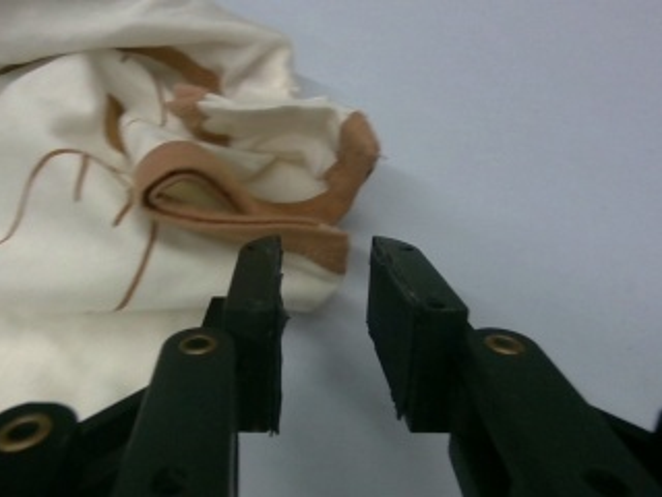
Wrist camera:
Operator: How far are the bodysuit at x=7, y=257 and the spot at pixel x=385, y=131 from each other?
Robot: 5.0 in
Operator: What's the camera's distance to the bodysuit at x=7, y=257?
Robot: 4.1 in
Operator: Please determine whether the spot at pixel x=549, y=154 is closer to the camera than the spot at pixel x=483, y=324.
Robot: nope
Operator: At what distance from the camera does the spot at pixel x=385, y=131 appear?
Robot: 6.6 in
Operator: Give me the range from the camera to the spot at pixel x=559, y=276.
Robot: 5.6 in
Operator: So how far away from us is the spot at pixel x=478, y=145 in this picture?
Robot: 6.5 in
